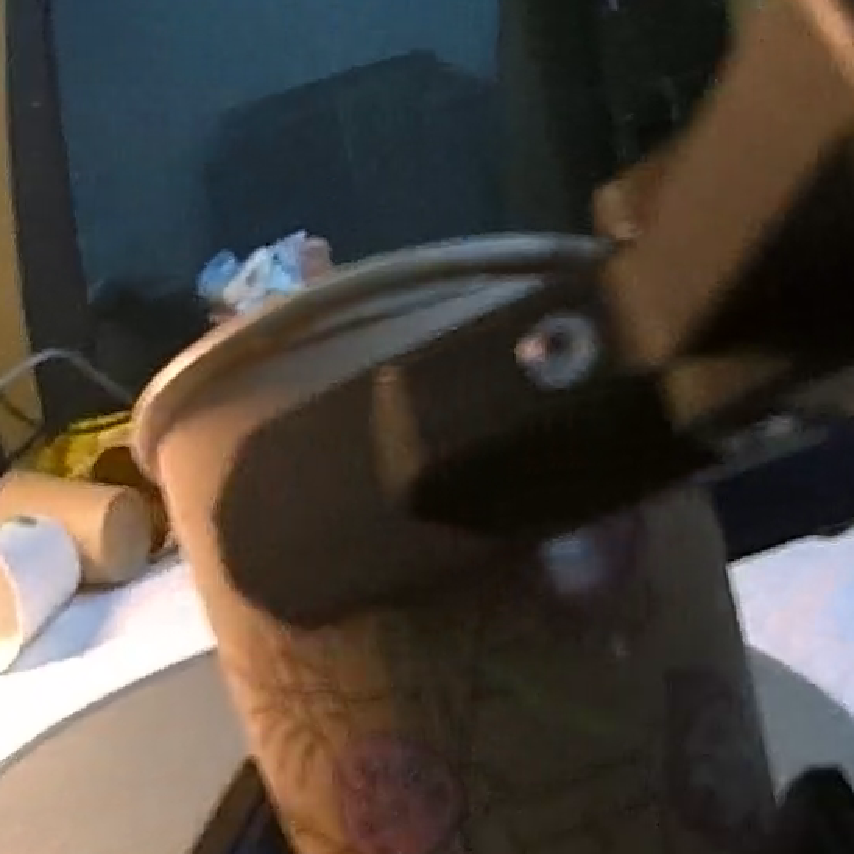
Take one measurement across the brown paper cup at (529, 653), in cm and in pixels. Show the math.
Real size ~ 5.3 cm
Edges: (256, 758), (726, 578)
Apparent size = sqrt((726 - 256)**2 + (758 - 578)**2) = 503 px
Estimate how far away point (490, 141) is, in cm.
108.8
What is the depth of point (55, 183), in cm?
58.9
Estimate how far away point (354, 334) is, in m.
0.089
